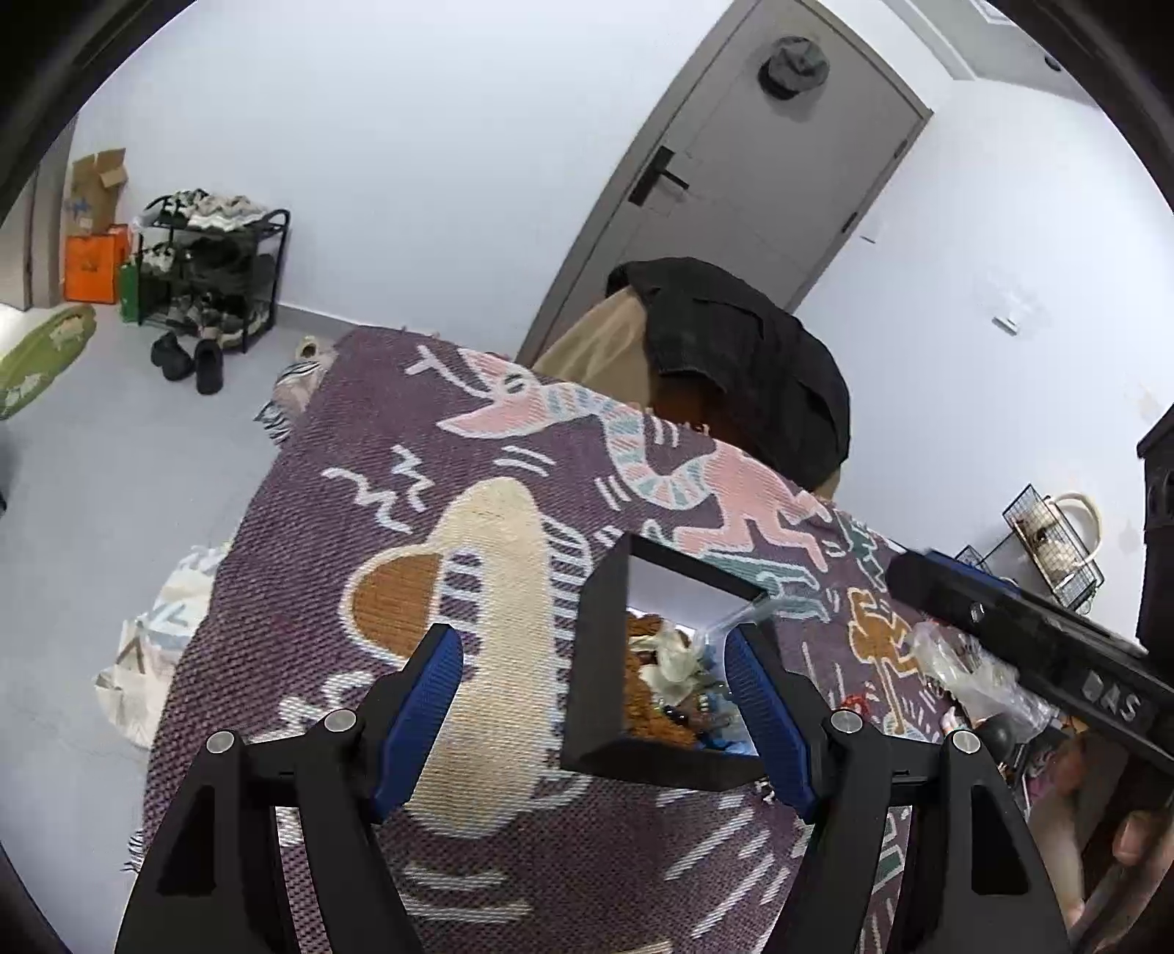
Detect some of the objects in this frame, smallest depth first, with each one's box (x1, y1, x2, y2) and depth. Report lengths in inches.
black box: [561, 534, 765, 791]; 10.2 in
black jacket: [607, 258, 850, 489]; 25.8 in

